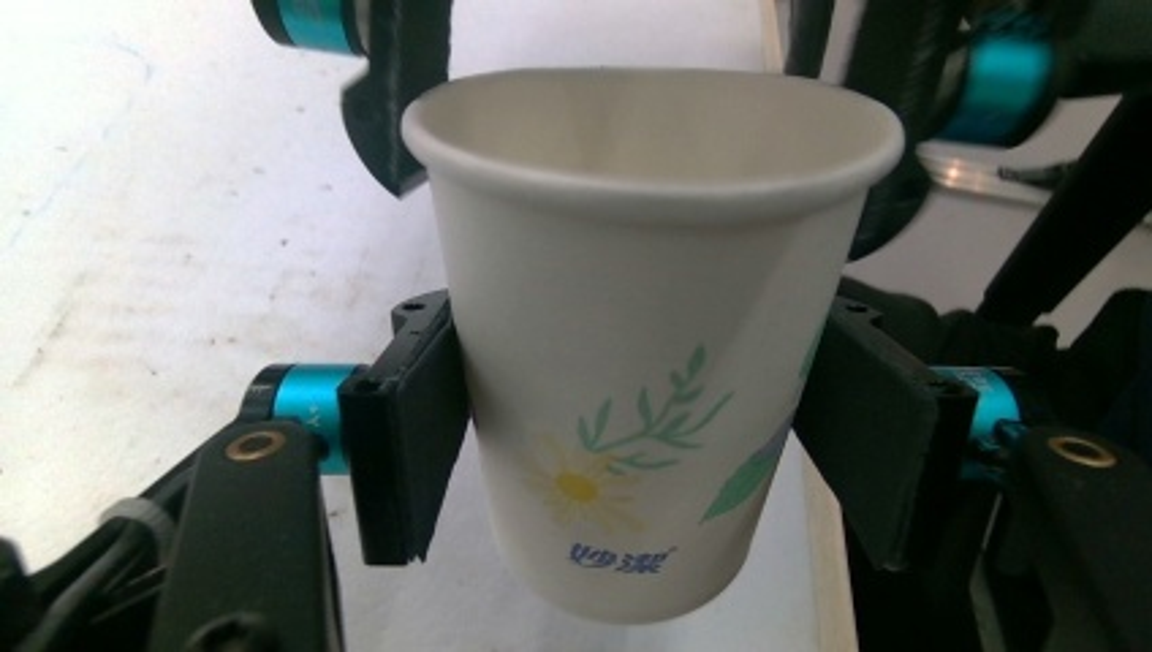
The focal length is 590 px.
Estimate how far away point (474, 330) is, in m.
0.08
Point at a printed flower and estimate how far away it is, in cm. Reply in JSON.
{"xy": [585, 495], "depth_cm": 8.0}
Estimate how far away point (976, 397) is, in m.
0.07
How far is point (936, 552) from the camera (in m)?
0.08
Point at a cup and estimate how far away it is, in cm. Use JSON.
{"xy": [650, 191], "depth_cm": 5.4}
